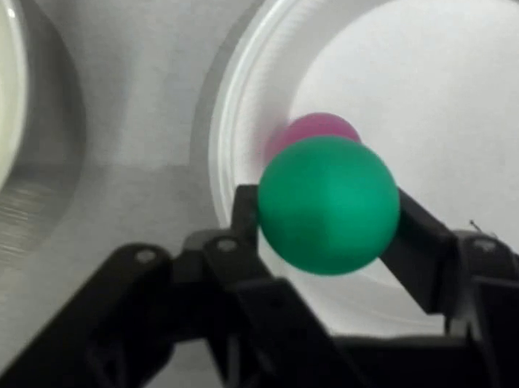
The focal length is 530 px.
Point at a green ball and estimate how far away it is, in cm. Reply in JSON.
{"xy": [327, 206], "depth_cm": 14.6}
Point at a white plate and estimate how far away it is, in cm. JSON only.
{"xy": [461, 104], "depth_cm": 26.8}
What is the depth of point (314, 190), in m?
0.149
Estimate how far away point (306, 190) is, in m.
0.149
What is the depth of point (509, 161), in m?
0.272
